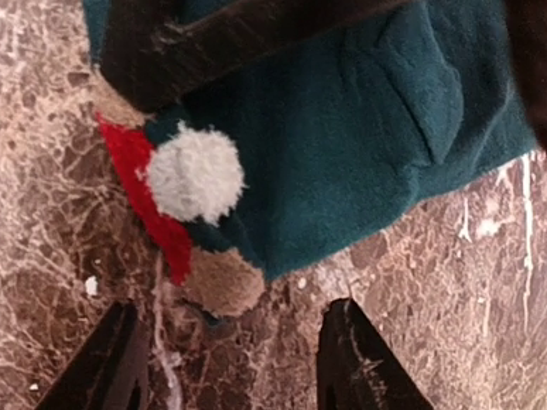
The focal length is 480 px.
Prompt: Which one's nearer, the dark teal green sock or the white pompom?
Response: the white pompom

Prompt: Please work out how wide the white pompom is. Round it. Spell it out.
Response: two centimetres

